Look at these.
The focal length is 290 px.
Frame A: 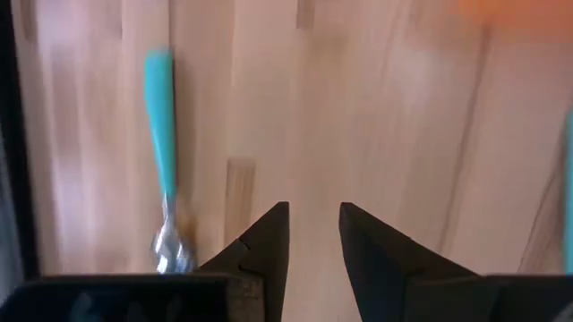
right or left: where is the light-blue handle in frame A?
left
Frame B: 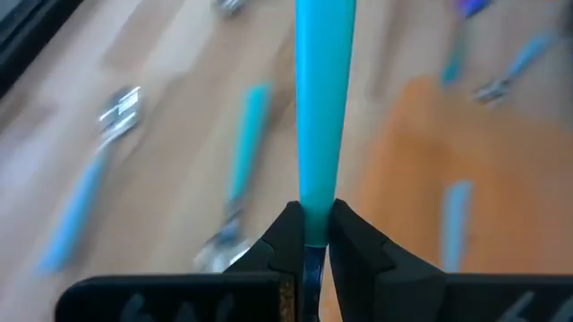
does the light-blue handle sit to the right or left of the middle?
left
